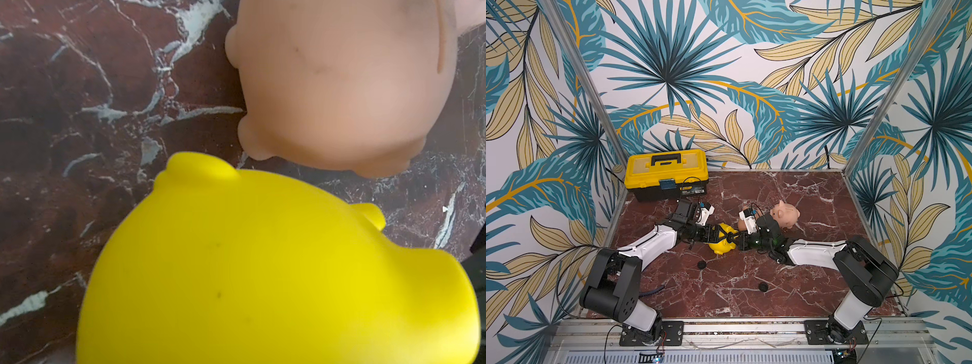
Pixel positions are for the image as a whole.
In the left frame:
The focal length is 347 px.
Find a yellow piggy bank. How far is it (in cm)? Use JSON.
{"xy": [256, 310], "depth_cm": 7.2}
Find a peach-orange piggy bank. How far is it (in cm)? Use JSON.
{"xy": [346, 59], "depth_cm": 13.5}
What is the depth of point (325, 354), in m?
0.070
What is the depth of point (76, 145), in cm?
15.4
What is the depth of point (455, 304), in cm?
7.9
